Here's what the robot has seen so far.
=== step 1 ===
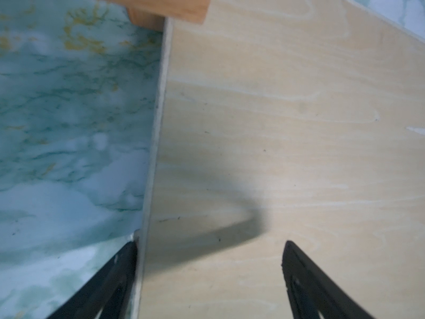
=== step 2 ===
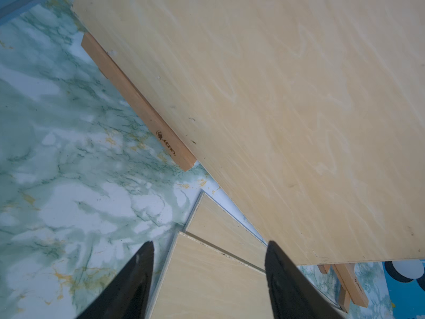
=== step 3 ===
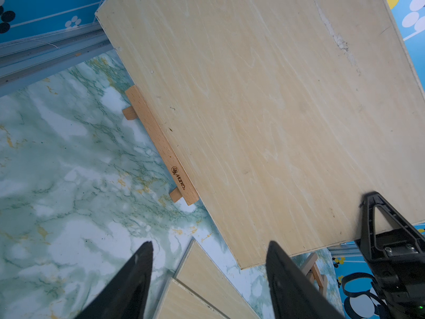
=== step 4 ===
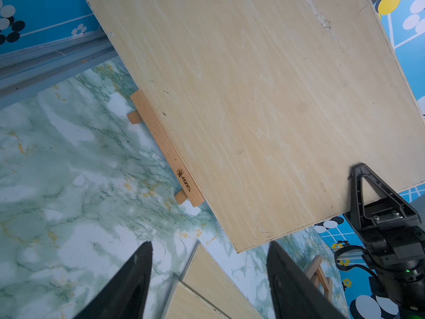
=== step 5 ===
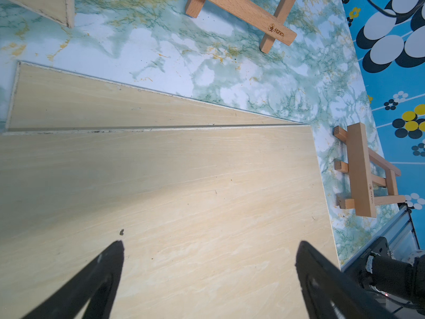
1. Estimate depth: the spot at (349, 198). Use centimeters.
Around 43.3 cm
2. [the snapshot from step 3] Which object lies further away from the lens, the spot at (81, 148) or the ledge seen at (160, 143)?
The ledge seen at (160, 143)
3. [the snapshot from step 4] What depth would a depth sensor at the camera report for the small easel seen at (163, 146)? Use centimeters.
Around 29.5 cm
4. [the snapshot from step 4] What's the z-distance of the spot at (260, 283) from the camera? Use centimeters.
Around 42.2 cm
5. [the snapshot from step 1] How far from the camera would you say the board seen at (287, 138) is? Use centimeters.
Around 10.8 cm
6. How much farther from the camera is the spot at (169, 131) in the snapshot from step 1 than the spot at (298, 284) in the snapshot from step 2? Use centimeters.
2.3 cm
